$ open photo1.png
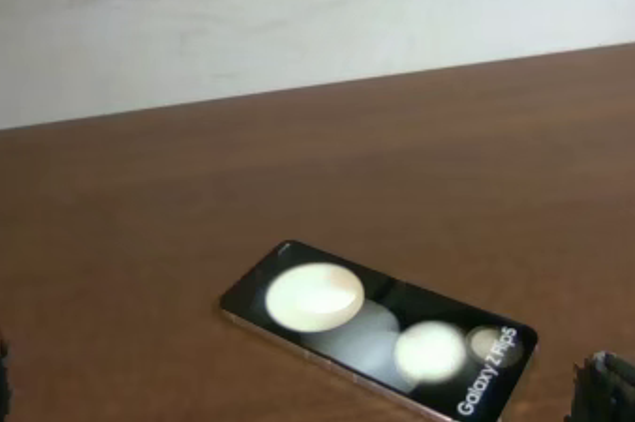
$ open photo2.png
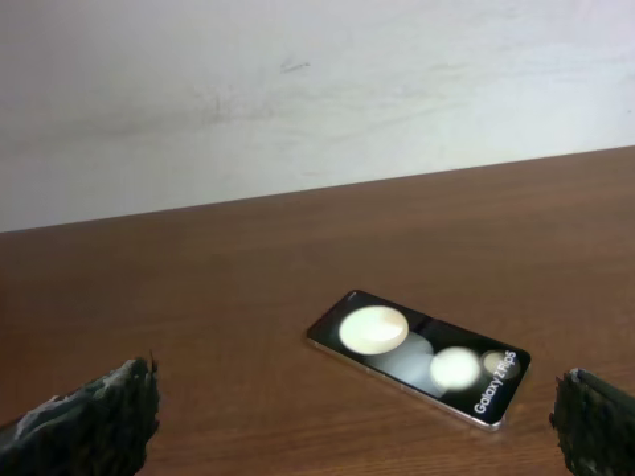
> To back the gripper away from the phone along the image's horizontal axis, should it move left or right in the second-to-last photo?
left
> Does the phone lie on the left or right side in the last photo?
right
